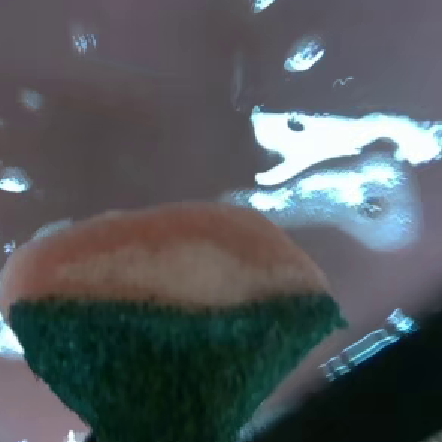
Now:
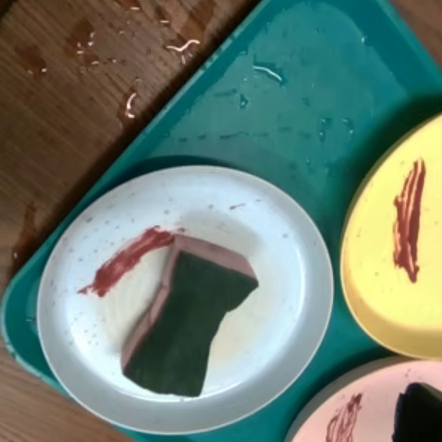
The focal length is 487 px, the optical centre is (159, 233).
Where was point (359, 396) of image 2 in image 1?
out of view
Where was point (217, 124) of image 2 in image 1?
out of view
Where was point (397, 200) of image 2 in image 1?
out of view
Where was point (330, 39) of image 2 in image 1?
out of view
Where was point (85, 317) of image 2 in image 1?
out of view
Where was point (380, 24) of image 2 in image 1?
out of view
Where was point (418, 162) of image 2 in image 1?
out of view
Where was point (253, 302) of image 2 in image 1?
out of view
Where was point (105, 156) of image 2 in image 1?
out of view
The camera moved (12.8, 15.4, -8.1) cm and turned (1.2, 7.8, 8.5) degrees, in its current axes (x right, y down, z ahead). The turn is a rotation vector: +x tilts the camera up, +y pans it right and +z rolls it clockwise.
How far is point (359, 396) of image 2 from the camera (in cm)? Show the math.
Match in image 1: out of view, so can't triangulate
Depth ≈ 37.0 cm
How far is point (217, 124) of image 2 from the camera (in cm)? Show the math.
Match in image 1: out of view, so can't triangulate
Depth ≈ 28.7 cm
